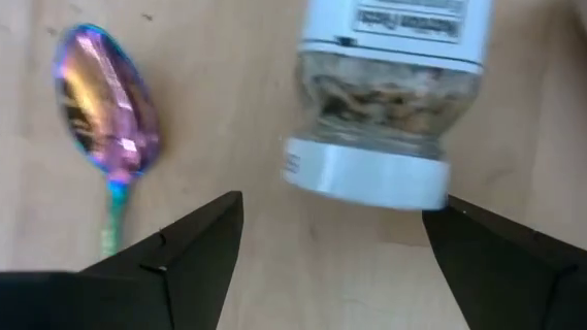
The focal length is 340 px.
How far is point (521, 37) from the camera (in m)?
0.112
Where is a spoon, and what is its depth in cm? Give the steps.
Location: (106, 107)
Opposite edges: (77, 145), (157, 122)
Span in the image = sqrt((157 - 77)**2 + (145 - 122)**2) = 83 px
True span ~ 2.8 cm
Depth = focal length * true span / span in the image = 340 * 2.8 / 83 = 11.5 cm
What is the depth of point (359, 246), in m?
0.118
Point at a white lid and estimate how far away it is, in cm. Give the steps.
Location: (372, 178)
Opposite edges: (361, 203), (369, 151)
Span in the image = sqrt((369 - 361)**2 + (203 - 151)**2) = 53 px
True span ~ 1.2 cm
Depth = focal length * true span / span in the image = 340 * 1.2 / 53 = 7.7 cm
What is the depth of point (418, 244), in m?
0.116
